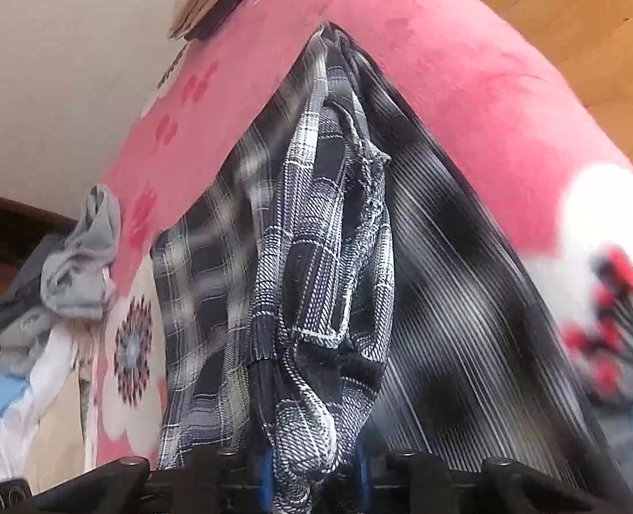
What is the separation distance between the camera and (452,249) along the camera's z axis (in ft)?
0.590

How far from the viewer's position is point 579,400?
127 mm

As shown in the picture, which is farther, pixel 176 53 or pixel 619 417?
pixel 176 53

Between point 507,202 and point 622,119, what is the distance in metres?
0.644

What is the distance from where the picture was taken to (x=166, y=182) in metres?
0.552

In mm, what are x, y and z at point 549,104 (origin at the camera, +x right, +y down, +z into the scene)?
(119, -83, 197)

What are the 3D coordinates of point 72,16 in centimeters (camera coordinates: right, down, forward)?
(-83.5, -88.3, 120.7)

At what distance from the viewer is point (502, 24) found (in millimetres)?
254

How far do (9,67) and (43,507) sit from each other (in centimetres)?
183.8

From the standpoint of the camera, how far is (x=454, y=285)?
0.575 ft

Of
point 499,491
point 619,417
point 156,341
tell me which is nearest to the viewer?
point 499,491

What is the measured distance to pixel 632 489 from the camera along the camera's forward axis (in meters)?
0.108

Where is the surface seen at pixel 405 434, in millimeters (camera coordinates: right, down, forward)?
(37, 72, 169)

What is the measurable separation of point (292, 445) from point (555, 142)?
0.579 ft

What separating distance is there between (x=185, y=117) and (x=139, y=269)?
220 millimetres

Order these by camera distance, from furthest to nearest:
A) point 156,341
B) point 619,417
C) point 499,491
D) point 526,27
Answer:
point 526,27 → point 156,341 → point 619,417 → point 499,491

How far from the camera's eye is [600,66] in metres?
0.644

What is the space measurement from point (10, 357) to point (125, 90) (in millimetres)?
1303

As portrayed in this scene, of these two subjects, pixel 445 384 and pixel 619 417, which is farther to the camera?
pixel 445 384

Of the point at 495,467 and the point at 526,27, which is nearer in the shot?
the point at 495,467

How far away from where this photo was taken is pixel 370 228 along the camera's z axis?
6.07 inches

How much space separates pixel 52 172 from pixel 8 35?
73.8 cm

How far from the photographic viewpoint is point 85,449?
1.660ft
